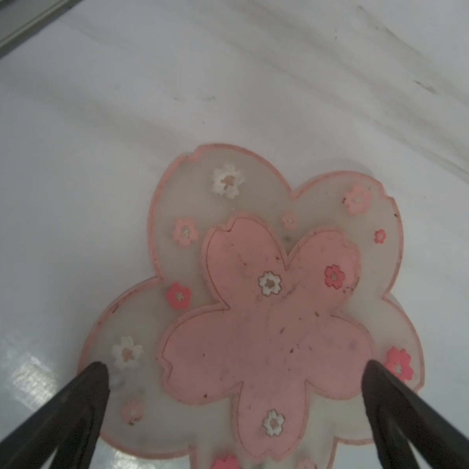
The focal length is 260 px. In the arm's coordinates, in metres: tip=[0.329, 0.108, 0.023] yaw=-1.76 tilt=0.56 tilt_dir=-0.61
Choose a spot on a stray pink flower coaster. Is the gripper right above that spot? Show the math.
Stray pink flower coaster: at (269, 325)
Where the gripper would land: (222, 358)
Gap right in the image ≈ 0.021 m
Gap up in the image ≈ 0.012 m
Image right, in the arm's axes = (cos(yaw), sin(yaw)) = (cos(-1.76), sin(-1.76)) = (-0.188, -0.982)
Image up, in the arm's axes = (-sin(yaw), cos(yaw)) = (0.982, -0.188)
Move = gap right × image right + gap up × image up = 0.021 × (-0.188, -0.982) + 0.012 × (0.982, -0.188) = (0.008, -0.023) m
Target = tip + move = (0.329, 0.108) + (0.008, -0.023) = (0.337, 0.085) m
Length of the move = √(0.008² + (-0.023)²) = 0.024 m
Lined up (within 0.02 m)? 0.024 ≥ 0.02, so no
